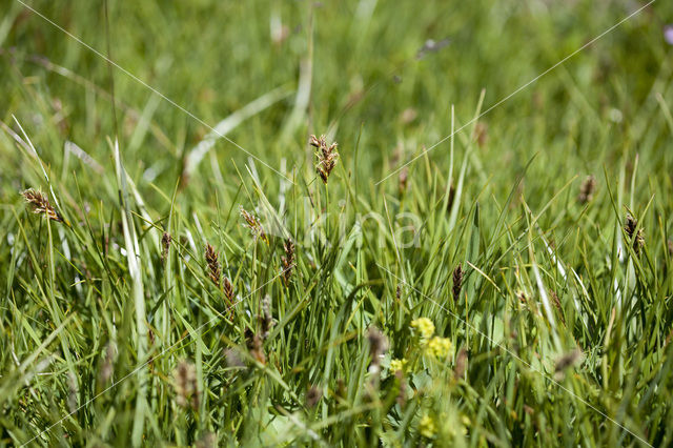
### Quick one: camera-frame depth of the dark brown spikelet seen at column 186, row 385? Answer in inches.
Approx. 13.0 inches.

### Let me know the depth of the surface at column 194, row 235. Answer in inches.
Approx. 18.1 inches.

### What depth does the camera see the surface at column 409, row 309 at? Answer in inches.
Approx. 16.3 inches.

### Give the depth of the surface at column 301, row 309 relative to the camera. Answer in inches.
Approx. 15.9 inches.

